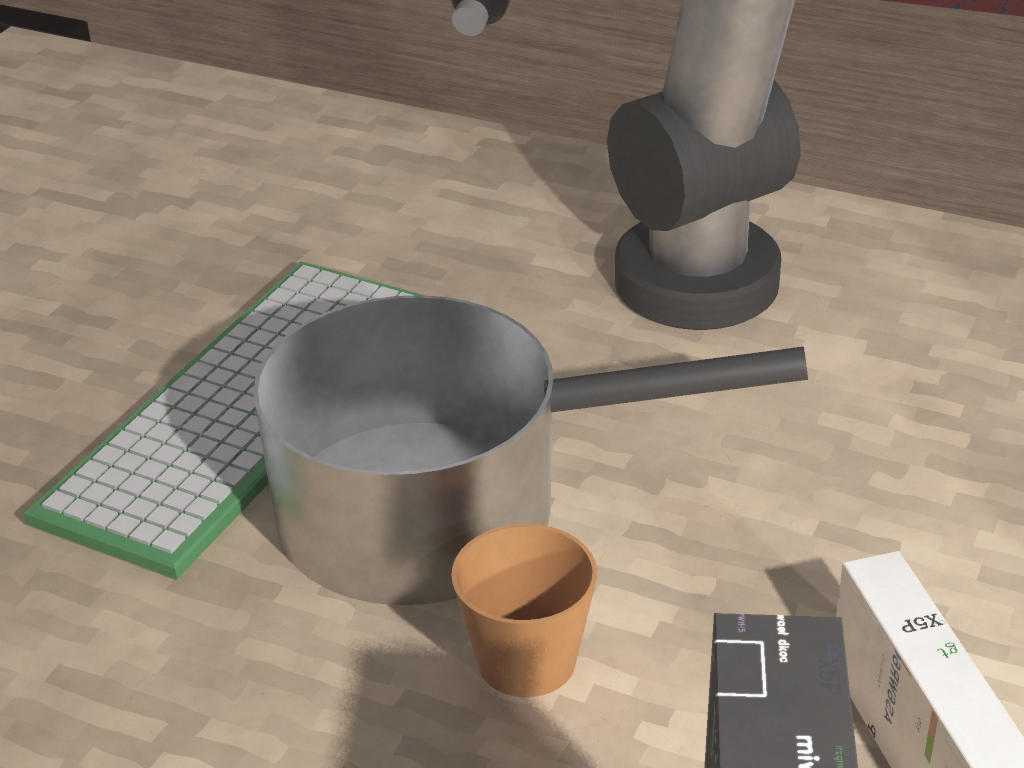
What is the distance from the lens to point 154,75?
179.8 cm

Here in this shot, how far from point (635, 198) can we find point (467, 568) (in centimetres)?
41.1

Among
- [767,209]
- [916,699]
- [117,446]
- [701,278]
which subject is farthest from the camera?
[767,209]

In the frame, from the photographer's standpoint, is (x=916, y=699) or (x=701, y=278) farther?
(x=701, y=278)

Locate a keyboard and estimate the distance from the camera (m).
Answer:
[191, 440], 1.290 m

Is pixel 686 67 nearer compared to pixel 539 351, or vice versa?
pixel 539 351

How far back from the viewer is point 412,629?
3.783 feet

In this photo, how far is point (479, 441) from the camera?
1.302 metres

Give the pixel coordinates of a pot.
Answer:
[428, 415]

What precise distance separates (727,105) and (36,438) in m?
0.572

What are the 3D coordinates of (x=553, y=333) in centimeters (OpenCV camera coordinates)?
(3.3, -4.1, 141.7)

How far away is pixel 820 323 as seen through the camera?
1420 millimetres

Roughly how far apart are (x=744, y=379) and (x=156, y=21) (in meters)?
2.732

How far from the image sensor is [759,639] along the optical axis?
75.9cm

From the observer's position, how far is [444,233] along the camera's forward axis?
1.542 m

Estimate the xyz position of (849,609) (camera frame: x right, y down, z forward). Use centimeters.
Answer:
(20.5, 13.7, 107.0)

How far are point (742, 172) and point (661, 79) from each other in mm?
2060

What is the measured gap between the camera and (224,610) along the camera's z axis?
1172mm

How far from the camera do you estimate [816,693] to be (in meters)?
0.734
